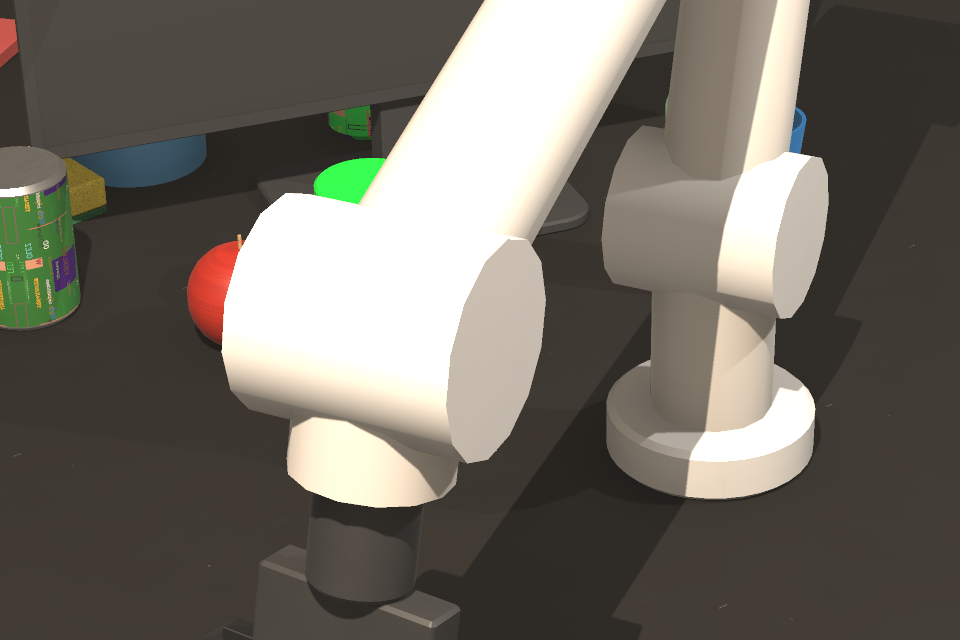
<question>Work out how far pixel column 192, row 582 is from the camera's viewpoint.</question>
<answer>about 1.50 m</answer>
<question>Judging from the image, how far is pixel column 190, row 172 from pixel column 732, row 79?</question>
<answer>about 0.62 m</answer>
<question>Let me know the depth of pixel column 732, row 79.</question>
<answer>about 1.48 m</answer>
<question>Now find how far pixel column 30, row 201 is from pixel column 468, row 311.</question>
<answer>about 0.73 m</answer>
